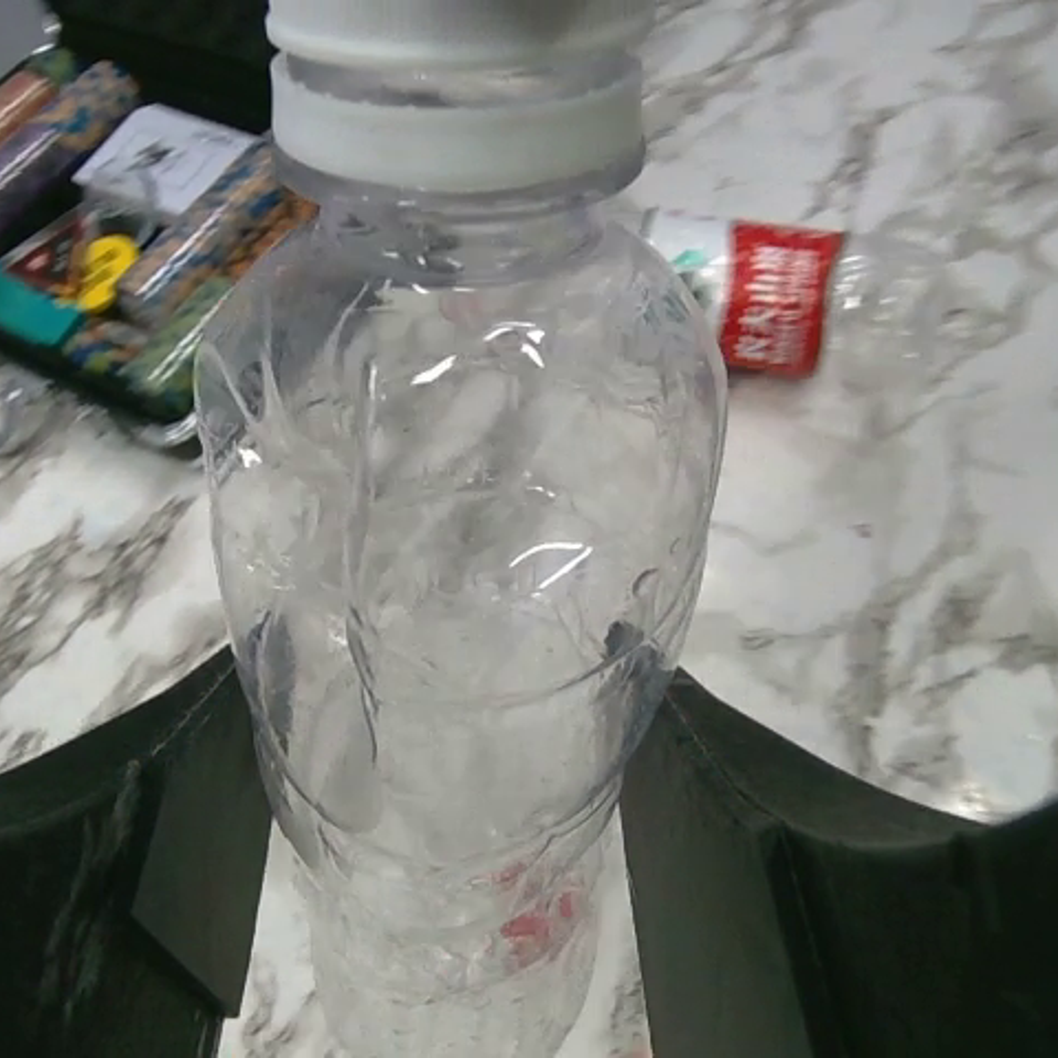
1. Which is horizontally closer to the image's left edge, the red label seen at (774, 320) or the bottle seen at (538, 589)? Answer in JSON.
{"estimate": "the bottle"}
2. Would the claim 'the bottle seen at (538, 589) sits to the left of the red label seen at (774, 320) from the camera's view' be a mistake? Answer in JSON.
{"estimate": "no"}
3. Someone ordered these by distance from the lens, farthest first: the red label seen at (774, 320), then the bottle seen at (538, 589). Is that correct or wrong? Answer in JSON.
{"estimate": "correct"}
